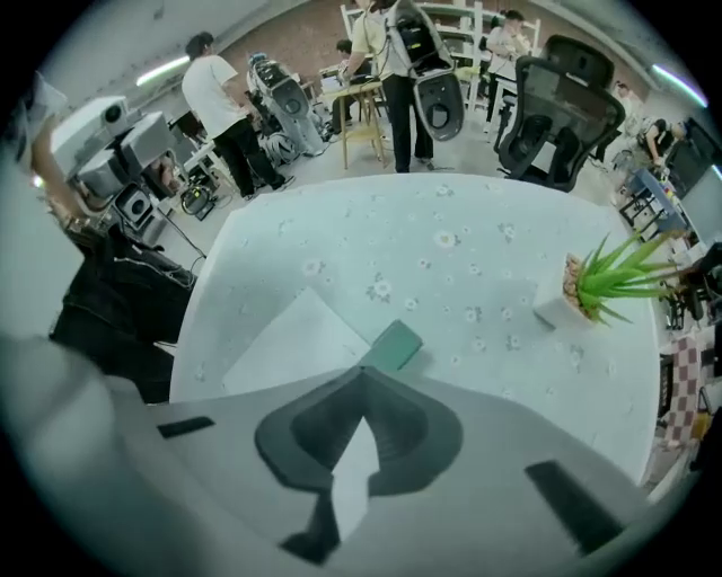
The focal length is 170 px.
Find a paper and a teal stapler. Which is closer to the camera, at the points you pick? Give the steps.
Paper: at (288, 335), depth: about 15.6 cm
Teal stapler: at (398, 345), depth: about 11.0 cm
Comparison: 11.0 < 15.6
Closer: teal stapler
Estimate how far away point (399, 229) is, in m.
0.18
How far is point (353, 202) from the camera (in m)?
0.21
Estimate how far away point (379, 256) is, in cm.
17.0
